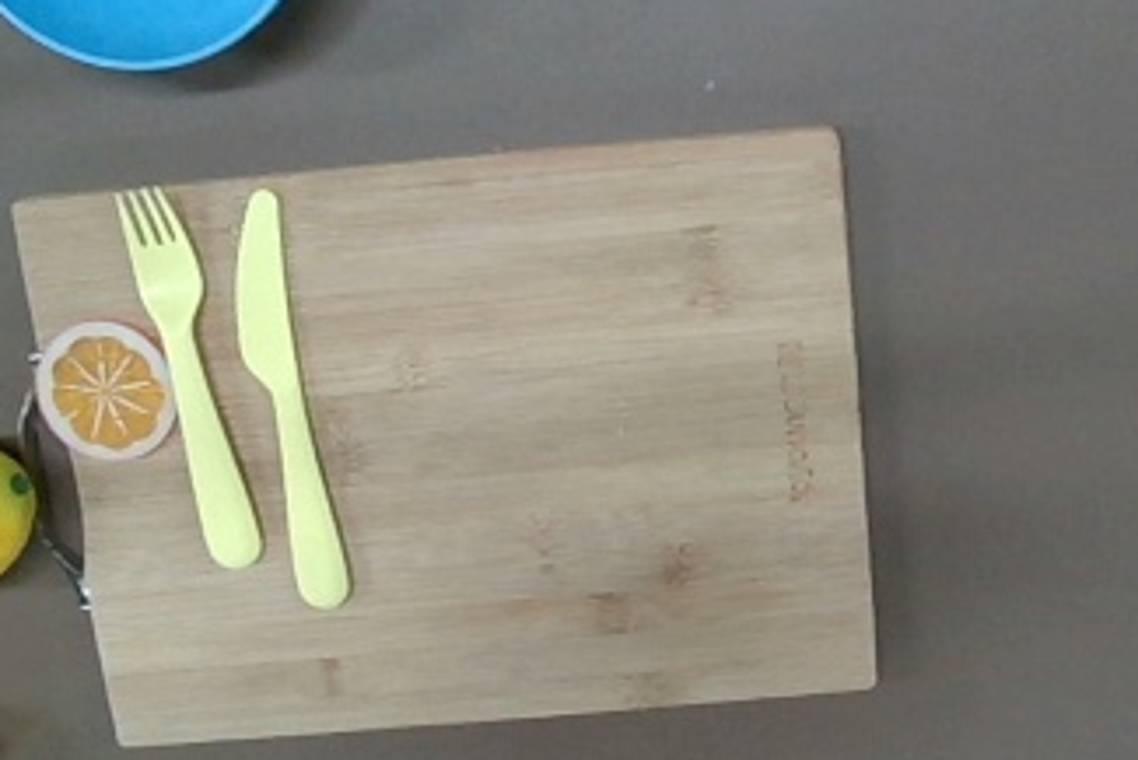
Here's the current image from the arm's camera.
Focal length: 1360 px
If I drew a straight line from the yellow knife at (267,316) to the orange at (103,376), how long would it be?
[a] 7.3 cm
[b] 15.1 cm
[c] 10.5 cm
a
From this photo, how wide is the orange at (103,376)?
[a] 5.5 cm
[b] 3.2 cm
[c] 9.5 cm
[d] 16.3 cm
a
Let's figure out how wide the wooden cutting board at (576,358) is.
[a] 8.2 cm
[b] 32.5 cm
[c] 16.4 cm
[d] 4.2 cm
b
What is the distance between the camera and the wooden cutting board at (576,358)?
[a] 55.0 cm
[b] 94.5 cm
a
What's the distance to the yellow knife at (267,316) from the camera position?
[a] 112.6 cm
[b] 54.5 cm
b
